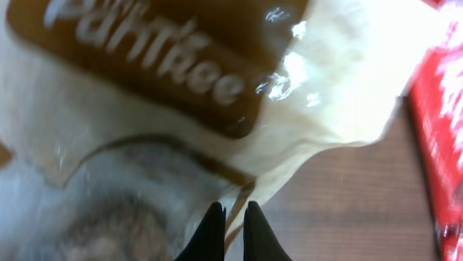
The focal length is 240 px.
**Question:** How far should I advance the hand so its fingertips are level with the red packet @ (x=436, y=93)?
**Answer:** 1.6 centimeters

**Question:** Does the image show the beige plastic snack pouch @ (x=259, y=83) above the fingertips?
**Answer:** yes

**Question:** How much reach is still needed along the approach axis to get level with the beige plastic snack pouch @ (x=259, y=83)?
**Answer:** 2.0 centimeters

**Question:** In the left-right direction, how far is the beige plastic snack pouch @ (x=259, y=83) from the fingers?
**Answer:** right: 1.2 centimeters

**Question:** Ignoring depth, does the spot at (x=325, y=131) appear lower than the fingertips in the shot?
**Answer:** no

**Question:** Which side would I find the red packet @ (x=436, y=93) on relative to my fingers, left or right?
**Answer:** right

